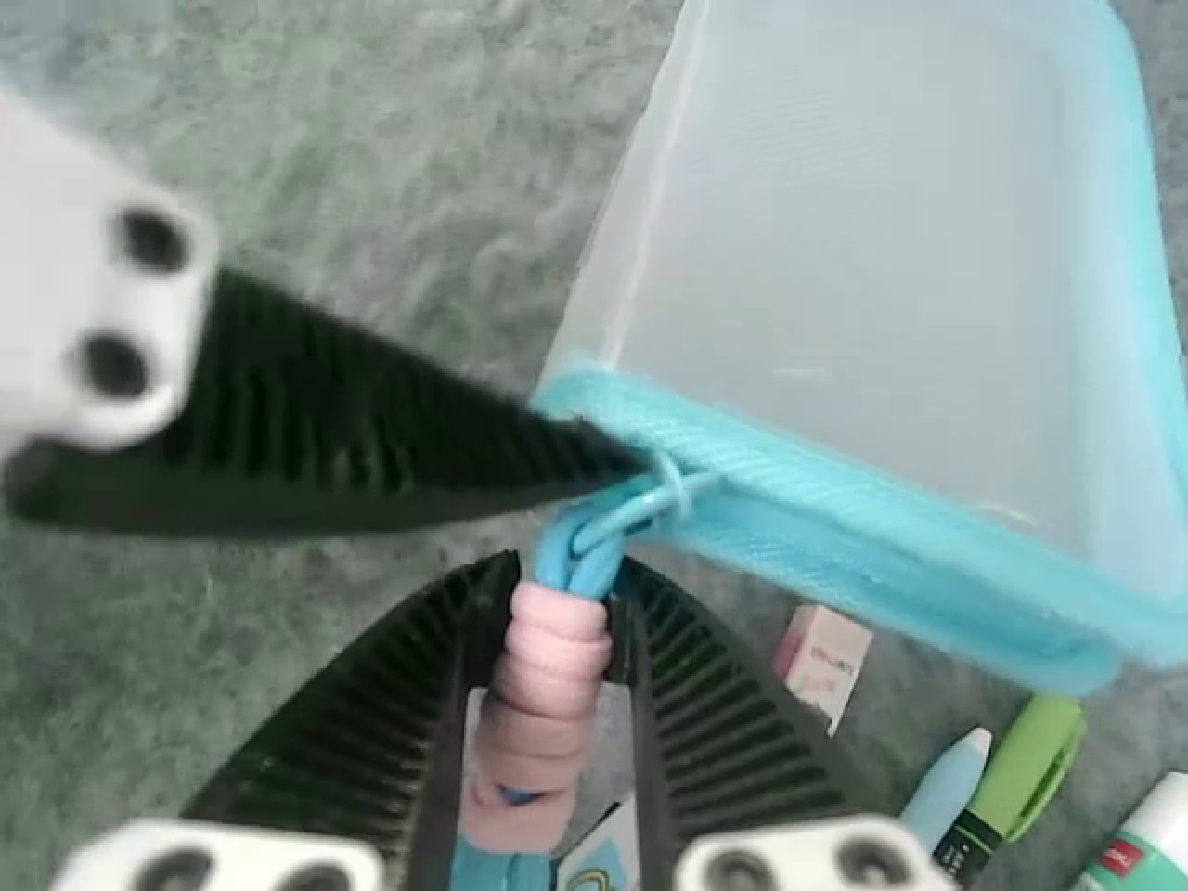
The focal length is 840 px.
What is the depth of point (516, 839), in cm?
11.9
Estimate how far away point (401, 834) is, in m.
0.080
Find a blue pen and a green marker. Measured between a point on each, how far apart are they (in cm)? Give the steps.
Blue pen: at (951, 780), depth ≈ 21.1 cm
Green marker: at (1036, 750), depth ≈ 21.4 cm
Difference across the image ≈ 2.4 cm
Depth difference = 21.4 - 21.1 = 0.3 cm
Total distance = sqrt(difference across the image^2 + depth difference^2) = sqrt(2.4^2 + 0.3^2) = 2.4 cm
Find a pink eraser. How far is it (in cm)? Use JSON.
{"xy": [823, 650], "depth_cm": 21.1}
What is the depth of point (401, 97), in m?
0.228
